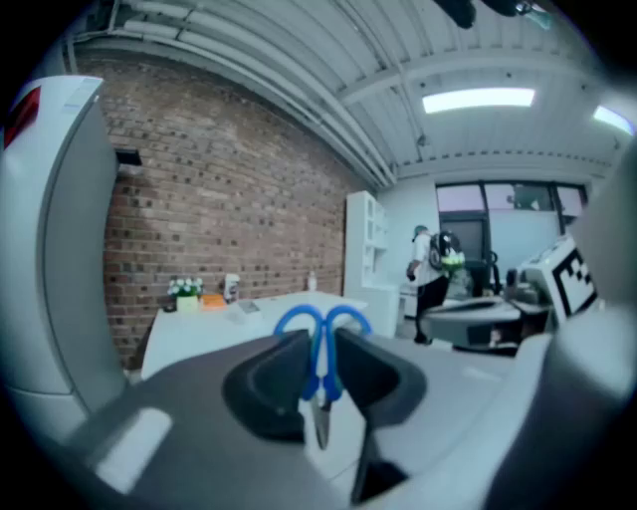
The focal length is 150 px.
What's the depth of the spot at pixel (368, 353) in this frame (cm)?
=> 6.9 cm
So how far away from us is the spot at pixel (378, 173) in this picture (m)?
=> 2.155 m
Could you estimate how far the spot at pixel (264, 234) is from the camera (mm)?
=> 1083 mm
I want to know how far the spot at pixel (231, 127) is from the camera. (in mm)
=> 803 mm
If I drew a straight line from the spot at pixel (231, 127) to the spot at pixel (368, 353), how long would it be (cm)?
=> 140.2 cm
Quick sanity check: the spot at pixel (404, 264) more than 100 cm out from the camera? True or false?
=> true
